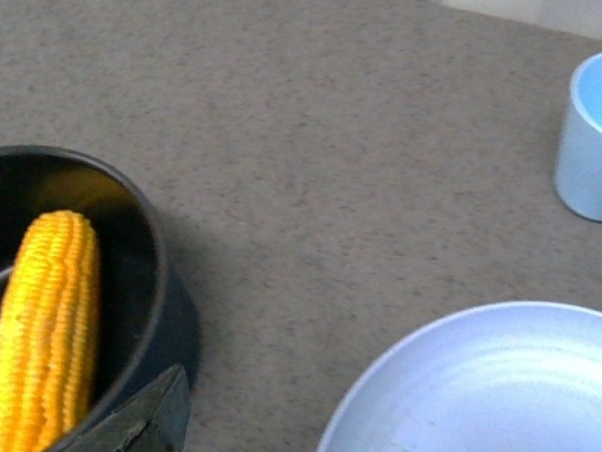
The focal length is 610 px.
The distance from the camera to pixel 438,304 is 342 millimetres.
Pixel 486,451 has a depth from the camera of 286 millimetres.
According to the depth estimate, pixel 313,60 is 468 millimetres from the camera.
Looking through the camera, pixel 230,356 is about 339 millimetres away.
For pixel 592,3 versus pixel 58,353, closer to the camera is pixel 58,353.
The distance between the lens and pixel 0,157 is 320 millimetres.
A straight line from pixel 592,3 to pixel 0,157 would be 405 millimetres long.
